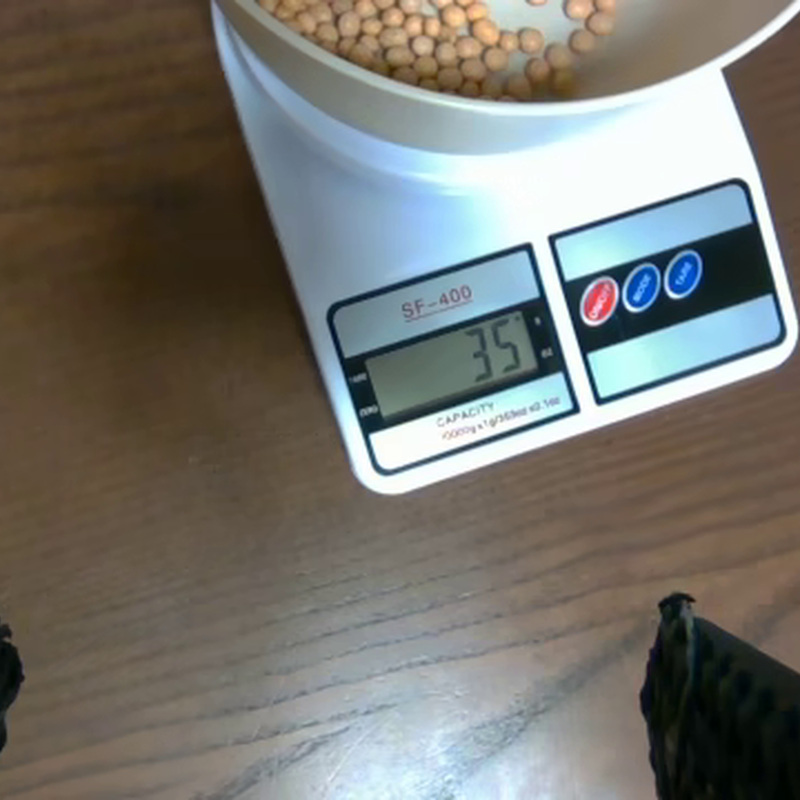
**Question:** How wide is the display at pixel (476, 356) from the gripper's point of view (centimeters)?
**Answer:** roughly 2.0 centimeters

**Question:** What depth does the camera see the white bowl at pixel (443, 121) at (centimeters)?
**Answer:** Maybe 15.4 centimeters.

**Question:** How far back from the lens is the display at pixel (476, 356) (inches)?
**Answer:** The camera is 8.8 inches from the display at pixel (476, 356).

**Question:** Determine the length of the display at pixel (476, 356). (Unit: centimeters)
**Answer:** Roughly 5.1 centimeters at its longest.

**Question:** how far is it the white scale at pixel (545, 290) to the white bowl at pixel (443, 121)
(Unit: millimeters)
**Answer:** Somewhere around 85 millimeters.

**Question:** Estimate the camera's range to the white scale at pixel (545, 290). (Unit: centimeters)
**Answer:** Roughly 22.4 centimeters from the viewpoint.

